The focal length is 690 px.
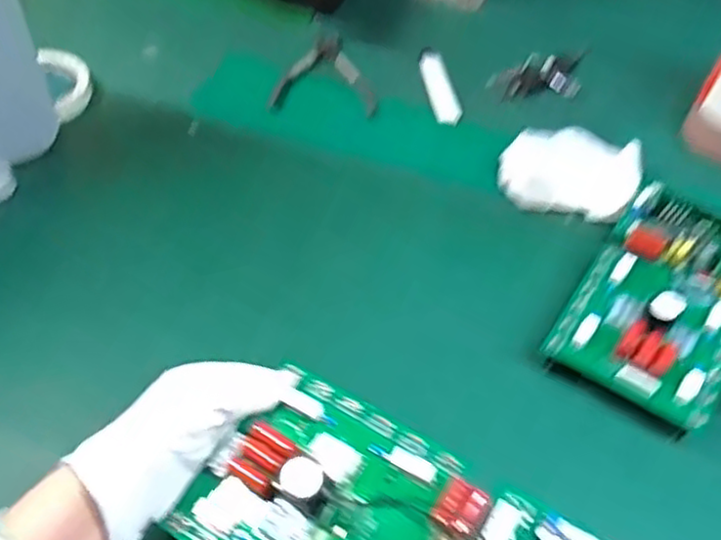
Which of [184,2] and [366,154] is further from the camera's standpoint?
[184,2]

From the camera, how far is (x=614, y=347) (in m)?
0.516

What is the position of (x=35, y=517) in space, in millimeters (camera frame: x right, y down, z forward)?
(-171, 130, 356)

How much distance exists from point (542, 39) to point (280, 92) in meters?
0.330

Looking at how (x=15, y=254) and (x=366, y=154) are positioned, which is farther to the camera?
(x=366, y=154)

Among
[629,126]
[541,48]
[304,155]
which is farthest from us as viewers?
[541,48]

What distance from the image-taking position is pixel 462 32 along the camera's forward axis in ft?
2.711

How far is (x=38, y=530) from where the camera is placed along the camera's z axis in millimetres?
353

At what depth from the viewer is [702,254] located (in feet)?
1.868

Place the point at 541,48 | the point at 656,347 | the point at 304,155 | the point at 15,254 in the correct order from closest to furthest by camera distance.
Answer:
the point at 656,347 < the point at 15,254 < the point at 304,155 < the point at 541,48

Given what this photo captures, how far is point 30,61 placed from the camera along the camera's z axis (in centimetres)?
59.0

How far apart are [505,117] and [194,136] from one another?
1.050 ft

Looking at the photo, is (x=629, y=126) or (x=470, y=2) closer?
(x=629, y=126)

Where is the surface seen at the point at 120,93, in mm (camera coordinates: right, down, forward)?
(-243, -178, 710)

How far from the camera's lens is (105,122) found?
678 mm

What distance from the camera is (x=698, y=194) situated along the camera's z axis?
0.686 m

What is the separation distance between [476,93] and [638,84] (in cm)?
19.6

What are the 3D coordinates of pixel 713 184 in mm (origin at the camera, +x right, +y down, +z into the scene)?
(355, -86, 701)

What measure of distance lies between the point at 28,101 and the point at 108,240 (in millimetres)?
141

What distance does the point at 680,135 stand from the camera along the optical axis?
74.6 centimetres

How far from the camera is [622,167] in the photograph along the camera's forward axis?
0.667 meters

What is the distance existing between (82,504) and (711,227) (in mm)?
529

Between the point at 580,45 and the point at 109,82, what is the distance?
54.0 centimetres
